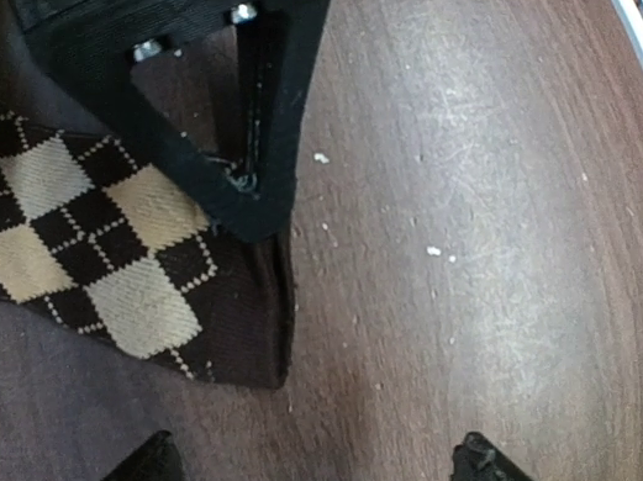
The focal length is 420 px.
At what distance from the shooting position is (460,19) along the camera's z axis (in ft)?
0.474

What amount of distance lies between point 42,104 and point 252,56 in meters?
0.114

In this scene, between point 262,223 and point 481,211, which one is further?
point 481,211

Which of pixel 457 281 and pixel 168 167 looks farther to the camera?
pixel 457 281

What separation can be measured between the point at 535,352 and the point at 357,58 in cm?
12.8

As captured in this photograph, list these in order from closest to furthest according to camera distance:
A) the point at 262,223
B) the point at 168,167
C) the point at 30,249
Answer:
the point at 168,167 → the point at 262,223 → the point at 30,249

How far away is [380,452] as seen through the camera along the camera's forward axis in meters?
0.137

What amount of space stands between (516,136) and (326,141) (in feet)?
0.235

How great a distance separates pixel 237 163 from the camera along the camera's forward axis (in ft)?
0.467

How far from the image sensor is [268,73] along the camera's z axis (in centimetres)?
9.5

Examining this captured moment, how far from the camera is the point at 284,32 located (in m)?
0.085

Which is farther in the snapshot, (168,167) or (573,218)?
(573,218)

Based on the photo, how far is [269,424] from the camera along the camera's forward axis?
13.9 centimetres

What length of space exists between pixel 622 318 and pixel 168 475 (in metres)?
0.169

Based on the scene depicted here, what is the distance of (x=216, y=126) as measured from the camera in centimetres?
14.4

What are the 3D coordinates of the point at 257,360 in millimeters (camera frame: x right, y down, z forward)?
(-22, 42, 139)

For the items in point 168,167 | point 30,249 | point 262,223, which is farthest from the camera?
point 30,249

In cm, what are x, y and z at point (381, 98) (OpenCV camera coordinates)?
(2.2, -5.1, 14.4)

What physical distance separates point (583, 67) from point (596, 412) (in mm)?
143

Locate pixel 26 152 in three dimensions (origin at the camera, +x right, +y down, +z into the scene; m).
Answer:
(-0.124, -0.037, 0.142)

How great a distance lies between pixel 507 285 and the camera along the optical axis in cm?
13.9

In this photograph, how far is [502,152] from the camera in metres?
0.141

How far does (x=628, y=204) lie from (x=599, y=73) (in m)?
0.057
